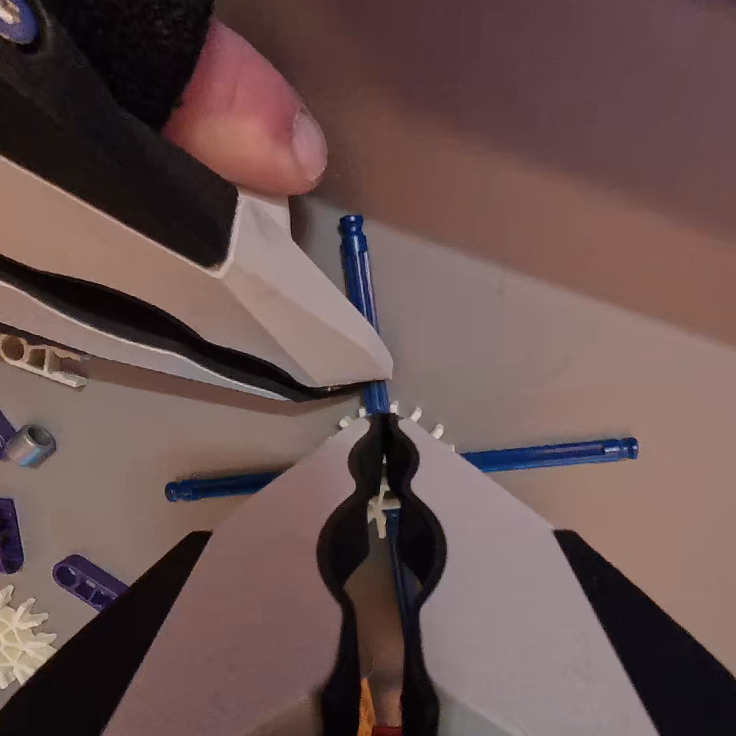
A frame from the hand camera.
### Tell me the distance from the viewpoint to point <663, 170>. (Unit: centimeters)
14.6 centimeters

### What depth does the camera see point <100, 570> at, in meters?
0.180 meters

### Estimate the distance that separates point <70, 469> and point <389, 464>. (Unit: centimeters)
10.7 centimeters

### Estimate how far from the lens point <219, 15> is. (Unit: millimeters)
156 millimeters

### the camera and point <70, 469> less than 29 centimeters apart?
yes

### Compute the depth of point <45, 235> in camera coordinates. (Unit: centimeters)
9.4 centimeters

